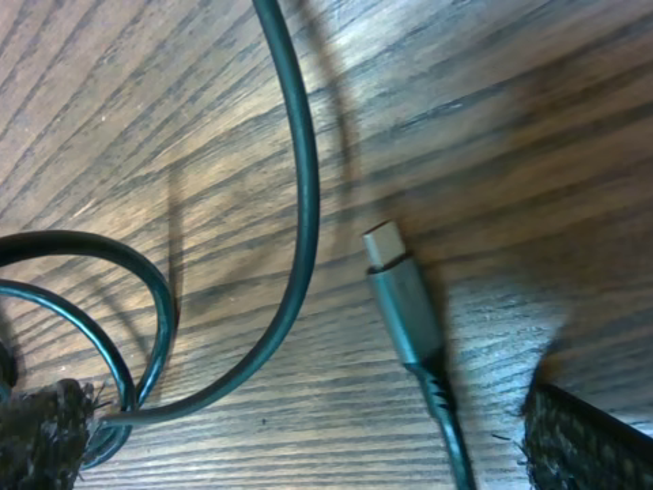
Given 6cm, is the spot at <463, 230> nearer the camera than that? No.
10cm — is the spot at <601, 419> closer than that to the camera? Yes.
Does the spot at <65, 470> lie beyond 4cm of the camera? Yes.
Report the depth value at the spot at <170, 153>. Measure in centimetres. 10.9cm.
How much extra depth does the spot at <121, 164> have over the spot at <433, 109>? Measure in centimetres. 3.3cm.
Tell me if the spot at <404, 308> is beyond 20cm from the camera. No.
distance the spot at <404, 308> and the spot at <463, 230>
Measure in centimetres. 2.1cm.
